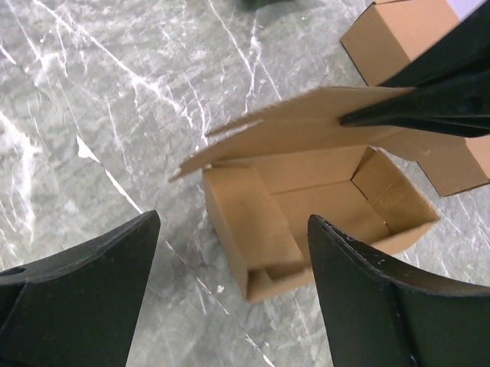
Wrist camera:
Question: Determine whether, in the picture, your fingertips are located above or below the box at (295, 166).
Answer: Below.

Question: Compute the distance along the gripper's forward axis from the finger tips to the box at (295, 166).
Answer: 0.113 m.

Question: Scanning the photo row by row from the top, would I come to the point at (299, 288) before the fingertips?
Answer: No.

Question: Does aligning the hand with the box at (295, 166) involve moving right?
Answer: Yes.

